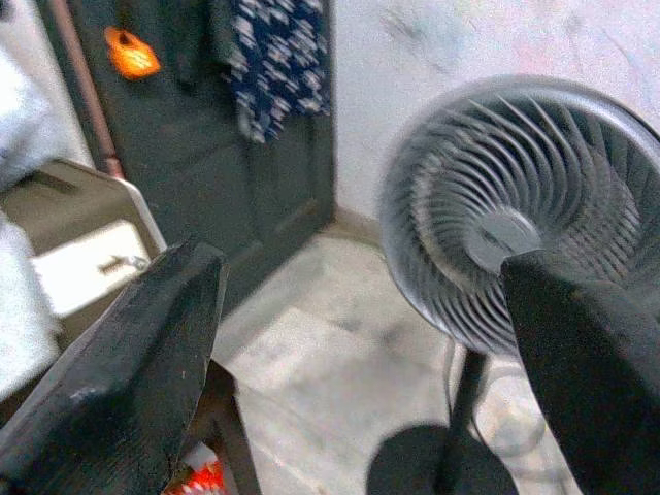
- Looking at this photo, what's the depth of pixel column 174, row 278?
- 7.5 centimetres
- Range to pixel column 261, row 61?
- 90.4 centimetres
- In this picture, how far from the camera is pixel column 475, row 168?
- 37.1 centimetres
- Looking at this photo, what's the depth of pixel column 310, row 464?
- 87.8 centimetres
